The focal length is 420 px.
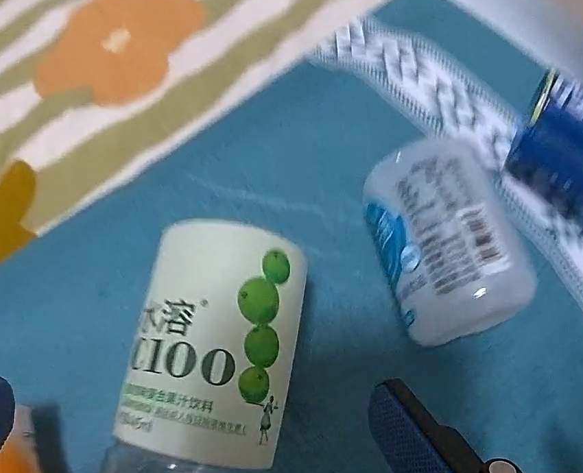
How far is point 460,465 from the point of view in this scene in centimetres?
7.5

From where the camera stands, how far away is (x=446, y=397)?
0.183 meters

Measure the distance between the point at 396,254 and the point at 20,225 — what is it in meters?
0.431

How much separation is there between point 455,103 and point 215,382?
233 mm

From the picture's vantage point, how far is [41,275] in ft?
0.689

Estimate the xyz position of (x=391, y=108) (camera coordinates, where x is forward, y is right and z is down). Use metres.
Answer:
(0.257, 0.067, -0.081)

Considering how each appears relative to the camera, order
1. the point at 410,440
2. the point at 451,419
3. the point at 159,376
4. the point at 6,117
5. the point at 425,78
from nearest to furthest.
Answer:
the point at 410,440, the point at 159,376, the point at 451,419, the point at 425,78, the point at 6,117

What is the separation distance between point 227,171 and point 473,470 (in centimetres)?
20.0

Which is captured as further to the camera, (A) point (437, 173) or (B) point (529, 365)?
(B) point (529, 365)

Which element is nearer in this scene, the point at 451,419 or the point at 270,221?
the point at 451,419

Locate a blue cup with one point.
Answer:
(575,148)

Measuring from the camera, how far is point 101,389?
0.182 m

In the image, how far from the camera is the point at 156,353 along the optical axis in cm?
13.2

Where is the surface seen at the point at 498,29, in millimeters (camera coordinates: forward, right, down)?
(294, 182, -170)

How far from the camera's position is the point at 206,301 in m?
0.138

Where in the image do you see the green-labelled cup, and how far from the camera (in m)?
(218, 347), 0.132 m

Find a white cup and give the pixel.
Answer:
[444, 244]

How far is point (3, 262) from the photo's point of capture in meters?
0.227

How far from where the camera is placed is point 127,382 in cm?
13.4

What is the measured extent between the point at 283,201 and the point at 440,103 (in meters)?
0.130
